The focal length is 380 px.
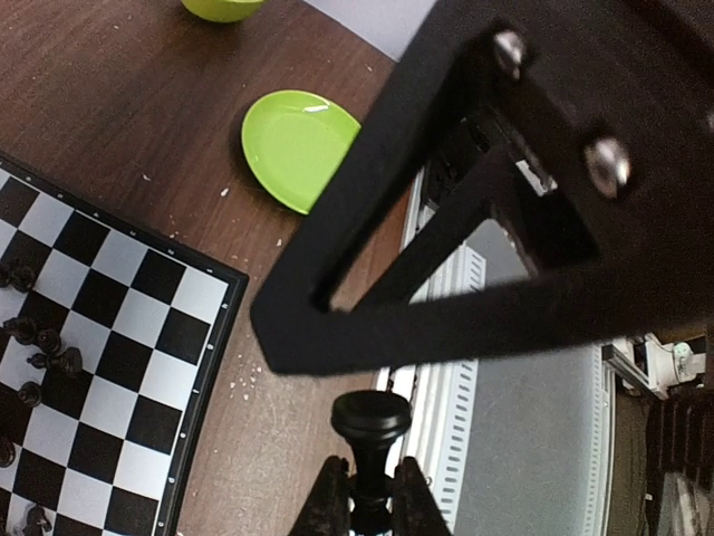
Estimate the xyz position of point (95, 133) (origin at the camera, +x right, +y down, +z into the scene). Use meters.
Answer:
(-0.225, -0.120, 0.240)

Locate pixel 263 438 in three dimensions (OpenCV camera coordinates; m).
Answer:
(-0.077, 0.118, 0.255)

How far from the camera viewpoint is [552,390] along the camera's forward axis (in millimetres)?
483

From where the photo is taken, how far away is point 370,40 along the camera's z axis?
0.518 metres

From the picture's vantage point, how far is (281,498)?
0.807ft

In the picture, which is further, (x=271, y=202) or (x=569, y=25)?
(x=271, y=202)

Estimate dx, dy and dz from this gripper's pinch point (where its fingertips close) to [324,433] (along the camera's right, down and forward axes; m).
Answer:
(-0.036, 0.071, 0.191)

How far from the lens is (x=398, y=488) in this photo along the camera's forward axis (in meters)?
0.074

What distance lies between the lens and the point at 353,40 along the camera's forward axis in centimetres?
47.6

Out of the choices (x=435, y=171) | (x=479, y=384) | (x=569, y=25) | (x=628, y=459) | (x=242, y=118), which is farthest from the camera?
(x=628, y=459)

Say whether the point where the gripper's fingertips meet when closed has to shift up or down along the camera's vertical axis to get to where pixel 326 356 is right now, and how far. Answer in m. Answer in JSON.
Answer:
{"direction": "up", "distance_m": 0.040}

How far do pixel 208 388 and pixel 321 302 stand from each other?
0.674ft

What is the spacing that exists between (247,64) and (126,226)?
0.777 ft

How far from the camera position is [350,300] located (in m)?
0.338

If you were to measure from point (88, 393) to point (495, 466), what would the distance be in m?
0.398

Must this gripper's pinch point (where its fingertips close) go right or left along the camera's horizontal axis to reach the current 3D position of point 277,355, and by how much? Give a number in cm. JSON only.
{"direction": "left", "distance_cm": 1.7}

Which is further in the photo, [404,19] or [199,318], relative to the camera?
[404,19]

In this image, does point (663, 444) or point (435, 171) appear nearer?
point (435, 171)

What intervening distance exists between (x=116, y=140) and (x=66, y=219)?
0.089 meters

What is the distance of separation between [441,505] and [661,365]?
2.580ft

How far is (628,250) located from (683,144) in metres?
0.015

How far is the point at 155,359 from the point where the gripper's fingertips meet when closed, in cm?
18.4

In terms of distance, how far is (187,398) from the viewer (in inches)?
8.63

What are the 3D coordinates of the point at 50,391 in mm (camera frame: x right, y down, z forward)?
(-194, 69, 167)

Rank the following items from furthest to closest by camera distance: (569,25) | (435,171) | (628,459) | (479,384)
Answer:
(628,459) → (435,171) → (479,384) → (569,25)

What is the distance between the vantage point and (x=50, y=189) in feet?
0.646

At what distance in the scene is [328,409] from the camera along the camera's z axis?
11.52 inches
